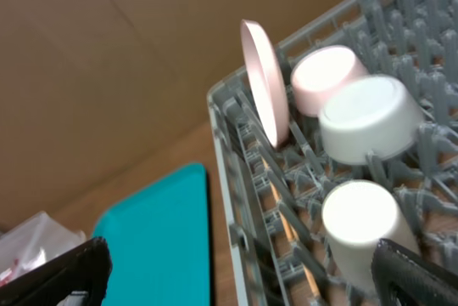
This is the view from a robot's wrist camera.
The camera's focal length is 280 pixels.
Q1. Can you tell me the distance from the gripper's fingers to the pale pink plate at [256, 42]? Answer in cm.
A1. I estimate 28.7 centimetres.

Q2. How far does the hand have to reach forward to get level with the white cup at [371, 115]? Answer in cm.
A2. Looks like 20.5 centimetres.

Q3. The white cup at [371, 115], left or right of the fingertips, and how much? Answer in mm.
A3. That's 136 millimetres right.

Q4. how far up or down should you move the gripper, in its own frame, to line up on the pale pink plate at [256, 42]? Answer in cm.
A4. Go 5.4 centimetres up.

